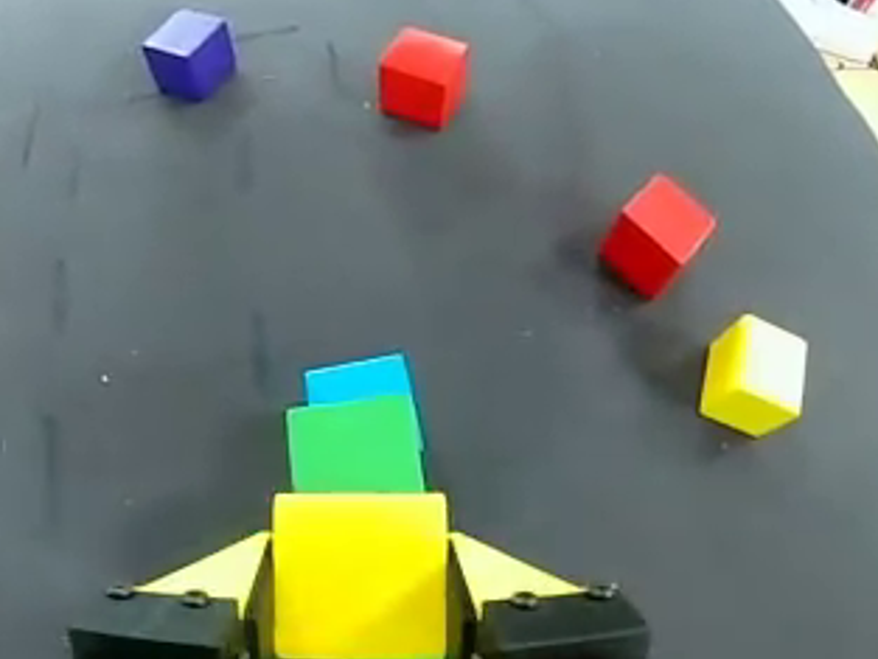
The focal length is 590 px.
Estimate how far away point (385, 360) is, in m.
0.18
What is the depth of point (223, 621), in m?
0.07
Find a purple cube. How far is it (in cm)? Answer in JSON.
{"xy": [192, 54], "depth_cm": 24.0}
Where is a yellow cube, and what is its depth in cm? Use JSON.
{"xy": [360, 556], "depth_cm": 9.4}
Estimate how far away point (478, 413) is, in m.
0.20
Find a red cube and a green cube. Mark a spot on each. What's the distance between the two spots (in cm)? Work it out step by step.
Red cube: pixel (663, 222), depth ≈ 19.5 cm
Green cube: pixel (346, 447), depth ≈ 13.6 cm
Offset across the image ≈ 13.2 cm
Depth offset = 19.5 - 13.6 = 5.9 cm
Total distance = √(offset across the image² + depth offset²) = √(13.2² + 5.9²) = 14.5 cm
